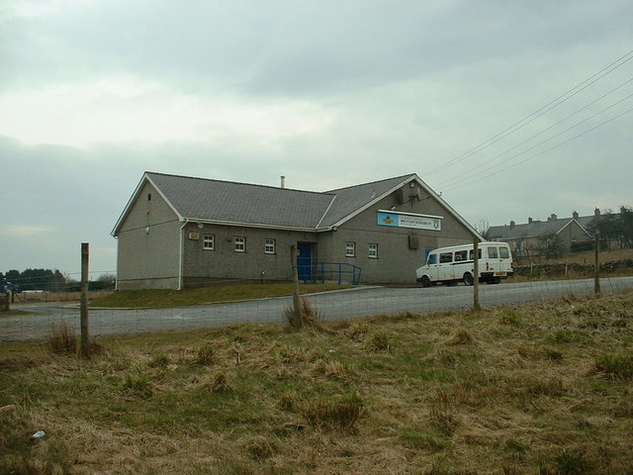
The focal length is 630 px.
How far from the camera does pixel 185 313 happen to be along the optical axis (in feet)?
60.8

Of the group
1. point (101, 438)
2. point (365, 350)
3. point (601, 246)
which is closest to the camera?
point (101, 438)

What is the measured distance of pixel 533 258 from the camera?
147 feet

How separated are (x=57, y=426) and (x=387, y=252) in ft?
99.0

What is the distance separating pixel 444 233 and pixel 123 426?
111ft

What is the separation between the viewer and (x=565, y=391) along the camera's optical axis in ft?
24.5

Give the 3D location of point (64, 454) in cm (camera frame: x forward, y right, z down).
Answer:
(544, -216, 187)

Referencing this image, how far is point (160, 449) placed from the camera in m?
5.77

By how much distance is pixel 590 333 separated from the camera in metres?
10.9

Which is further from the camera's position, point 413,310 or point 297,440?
point 413,310

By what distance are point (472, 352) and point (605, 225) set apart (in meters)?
63.5

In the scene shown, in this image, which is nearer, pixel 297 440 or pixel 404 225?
pixel 297 440

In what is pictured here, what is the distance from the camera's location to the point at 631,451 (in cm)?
539

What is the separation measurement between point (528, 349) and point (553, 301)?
559 cm

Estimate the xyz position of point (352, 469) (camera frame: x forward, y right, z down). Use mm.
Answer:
(5316, 303, 1947)

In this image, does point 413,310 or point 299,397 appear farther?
point 413,310

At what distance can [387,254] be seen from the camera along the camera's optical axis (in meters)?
35.6

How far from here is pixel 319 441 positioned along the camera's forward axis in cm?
601

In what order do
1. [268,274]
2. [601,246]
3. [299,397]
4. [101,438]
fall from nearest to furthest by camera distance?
[101,438]
[299,397]
[268,274]
[601,246]

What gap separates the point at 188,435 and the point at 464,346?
17.5ft

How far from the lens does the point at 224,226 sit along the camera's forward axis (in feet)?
103

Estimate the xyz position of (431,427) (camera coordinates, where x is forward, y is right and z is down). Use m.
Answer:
(6.39, 1.16, 1.92)

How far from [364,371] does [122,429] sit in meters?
3.59
